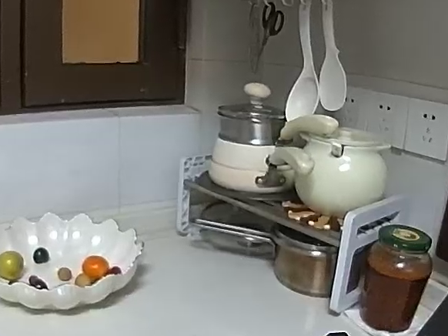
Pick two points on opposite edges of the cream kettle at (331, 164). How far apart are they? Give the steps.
True span ≈ 14.0 cm
Opposite edges: (313, 209), (346, 128)
Span in pixels = sqrt((346 - 313)^2 + (209 - 128)^2) = 87 px
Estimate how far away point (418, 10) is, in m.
0.647
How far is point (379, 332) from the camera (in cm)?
64.0
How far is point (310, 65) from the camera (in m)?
0.767
